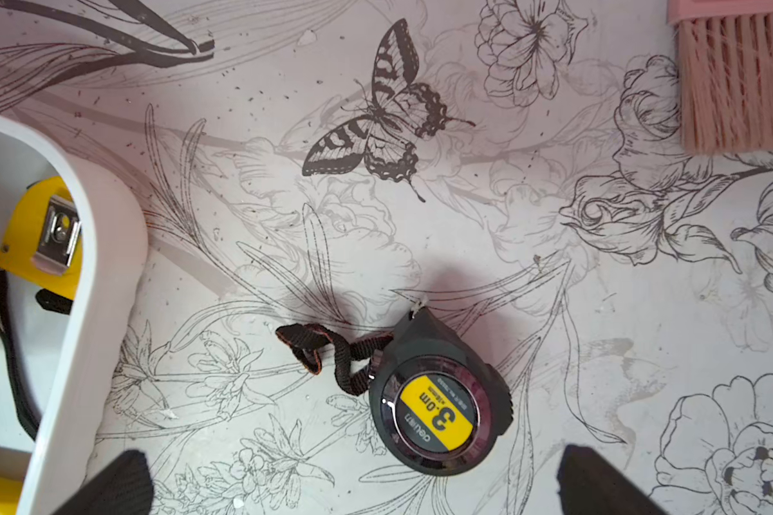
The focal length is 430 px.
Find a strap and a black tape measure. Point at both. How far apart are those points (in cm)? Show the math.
Strap: at (303, 338), depth ~ 20.9 cm
Black tape measure: at (440, 398), depth ~ 19.4 cm
Offset across the image ~ 6.7 cm
Depth offset = 20.9 - 19.4 = 1.5 cm
Distance = sqrt(offset across the image**2 + depth offset**2) = sqrt(6.7**2 + 1.5**2) = 6.9 cm
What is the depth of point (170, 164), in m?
0.238
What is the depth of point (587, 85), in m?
0.224
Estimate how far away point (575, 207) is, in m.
0.225
